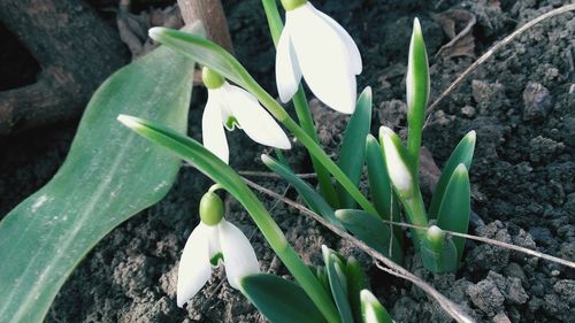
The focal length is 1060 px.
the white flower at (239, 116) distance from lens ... 28 centimetres
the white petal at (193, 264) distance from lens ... 28 centimetres
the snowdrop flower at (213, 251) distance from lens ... 28 centimetres
